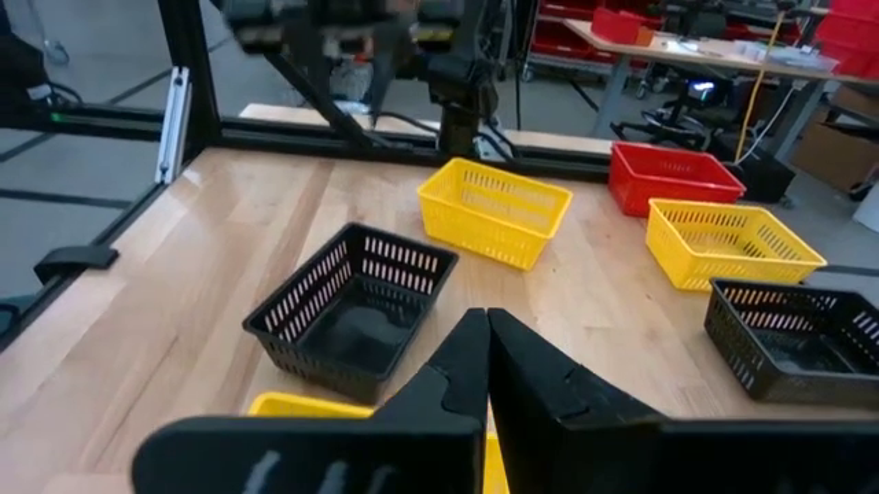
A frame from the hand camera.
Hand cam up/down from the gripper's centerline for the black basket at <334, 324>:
Down.
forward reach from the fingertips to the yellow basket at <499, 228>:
33.0 centimeters.
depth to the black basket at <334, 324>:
38.0 centimeters.
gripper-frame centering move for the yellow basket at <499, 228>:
Right: 4.6 centimeters and down: 8.2 centimeters.
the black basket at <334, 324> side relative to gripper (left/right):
Left.
